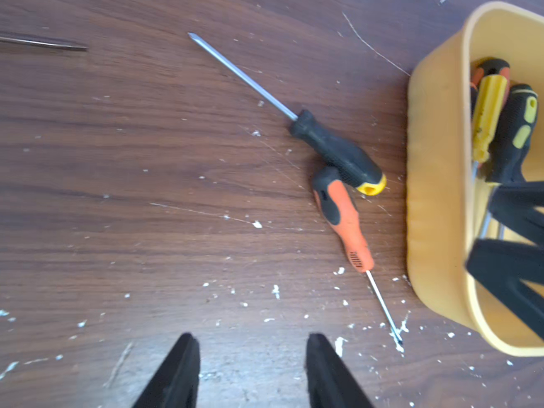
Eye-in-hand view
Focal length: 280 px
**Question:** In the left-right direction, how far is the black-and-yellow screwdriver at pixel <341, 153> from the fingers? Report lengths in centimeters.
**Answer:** 7.2 centimeters right

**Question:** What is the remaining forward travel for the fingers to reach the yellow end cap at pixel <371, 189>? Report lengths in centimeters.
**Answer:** 13.5 centimeters

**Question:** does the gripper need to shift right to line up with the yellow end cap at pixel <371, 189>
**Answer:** yes

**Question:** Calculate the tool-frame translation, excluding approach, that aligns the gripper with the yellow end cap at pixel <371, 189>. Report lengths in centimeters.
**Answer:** 9.9 centimeters right, 2.1 centimeters down

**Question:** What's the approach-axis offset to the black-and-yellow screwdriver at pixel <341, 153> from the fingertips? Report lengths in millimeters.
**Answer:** 140 millimeters

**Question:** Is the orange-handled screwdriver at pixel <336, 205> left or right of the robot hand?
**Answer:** right

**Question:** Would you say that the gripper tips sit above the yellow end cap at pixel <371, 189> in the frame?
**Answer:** no

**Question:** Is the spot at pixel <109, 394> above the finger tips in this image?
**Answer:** no

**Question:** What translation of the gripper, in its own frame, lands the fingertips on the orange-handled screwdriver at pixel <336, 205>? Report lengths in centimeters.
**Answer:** 6.6 centimeters right, 2.4 centimeters down, 11.8 centimeters forward

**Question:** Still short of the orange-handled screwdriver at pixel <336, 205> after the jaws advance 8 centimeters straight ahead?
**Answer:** yes

